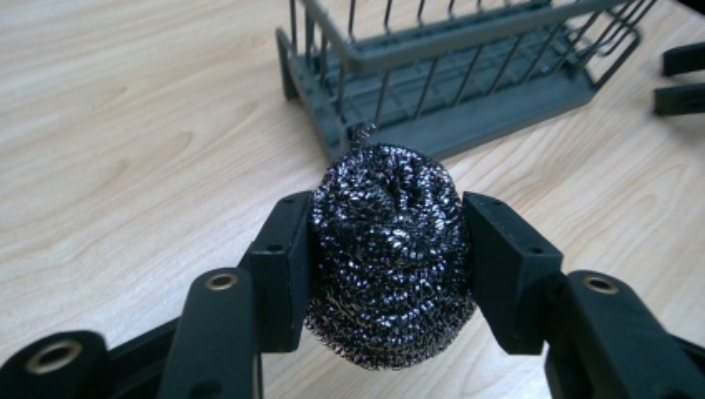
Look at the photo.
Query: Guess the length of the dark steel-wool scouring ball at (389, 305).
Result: 6.0 centimetres
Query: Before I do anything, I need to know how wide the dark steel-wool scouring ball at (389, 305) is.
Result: 3.8 centimetres
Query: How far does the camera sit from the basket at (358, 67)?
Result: 14.1 centimetres
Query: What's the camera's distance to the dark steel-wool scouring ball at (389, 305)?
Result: 8.5 centimetres
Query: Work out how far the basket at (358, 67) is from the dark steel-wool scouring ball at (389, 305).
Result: 9.5 centimetres
